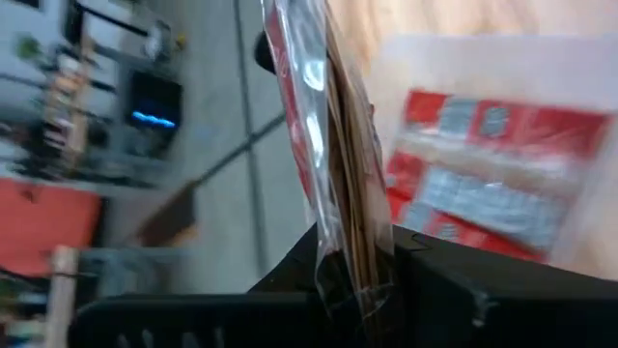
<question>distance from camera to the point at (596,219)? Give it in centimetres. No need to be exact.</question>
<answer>Close to 21 centimetres.</answer>
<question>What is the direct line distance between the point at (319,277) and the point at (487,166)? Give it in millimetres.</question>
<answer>Roughly 256 millimetres.</answer>
